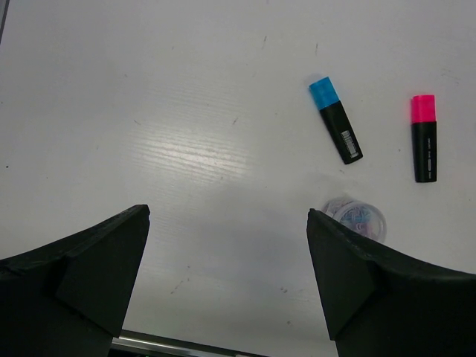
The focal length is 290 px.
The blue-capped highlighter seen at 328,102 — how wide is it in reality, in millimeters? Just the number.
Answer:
26
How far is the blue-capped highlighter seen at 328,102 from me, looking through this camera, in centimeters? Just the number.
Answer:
34.1
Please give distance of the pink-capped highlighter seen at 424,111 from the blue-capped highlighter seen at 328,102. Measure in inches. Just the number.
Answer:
4.6
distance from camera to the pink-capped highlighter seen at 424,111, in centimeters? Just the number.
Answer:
34.5
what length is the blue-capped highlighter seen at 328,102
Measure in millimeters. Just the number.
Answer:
104
